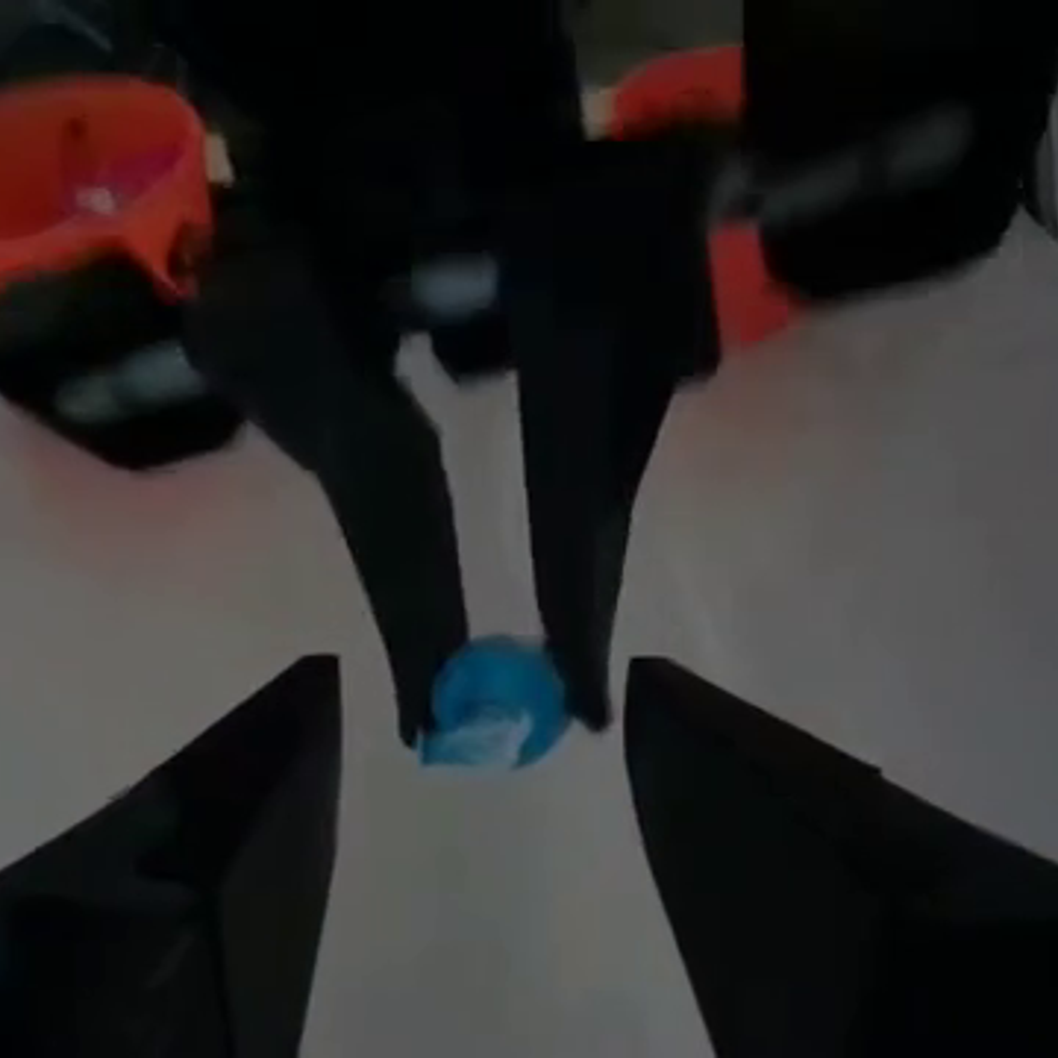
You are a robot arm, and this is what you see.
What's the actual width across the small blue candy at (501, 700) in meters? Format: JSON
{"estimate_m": 0.019}
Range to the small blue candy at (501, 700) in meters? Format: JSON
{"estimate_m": 0.139}
